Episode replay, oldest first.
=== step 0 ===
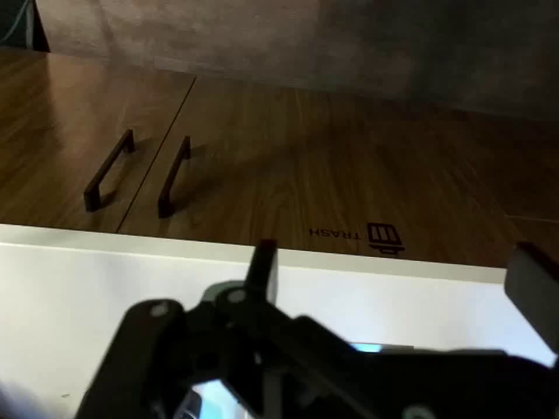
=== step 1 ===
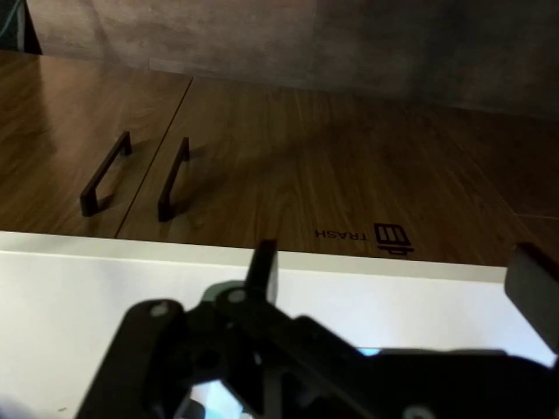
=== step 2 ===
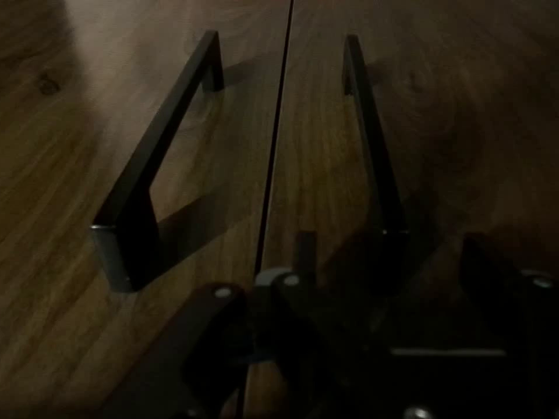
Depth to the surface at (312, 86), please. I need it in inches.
12.8 in
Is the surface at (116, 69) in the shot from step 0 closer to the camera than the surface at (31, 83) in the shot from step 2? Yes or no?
No
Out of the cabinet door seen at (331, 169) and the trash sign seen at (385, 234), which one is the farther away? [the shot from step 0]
The cabinet door
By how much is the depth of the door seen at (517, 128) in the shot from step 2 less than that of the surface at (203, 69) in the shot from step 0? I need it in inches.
40.0 in
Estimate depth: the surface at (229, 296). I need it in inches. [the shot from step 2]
4.5 in
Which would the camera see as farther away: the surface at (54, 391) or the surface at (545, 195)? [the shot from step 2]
The surface at (545, 195)
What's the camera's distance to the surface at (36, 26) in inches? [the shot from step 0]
49.0 in
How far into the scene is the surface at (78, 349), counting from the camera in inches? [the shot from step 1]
25.7 in
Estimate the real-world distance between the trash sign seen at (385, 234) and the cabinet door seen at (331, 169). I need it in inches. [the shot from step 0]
8.3 in
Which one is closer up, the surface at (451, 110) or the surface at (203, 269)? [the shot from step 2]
The surface at (203, 269)
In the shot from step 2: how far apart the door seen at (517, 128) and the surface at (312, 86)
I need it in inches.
5.8 in
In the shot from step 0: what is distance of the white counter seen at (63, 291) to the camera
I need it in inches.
24.4 in
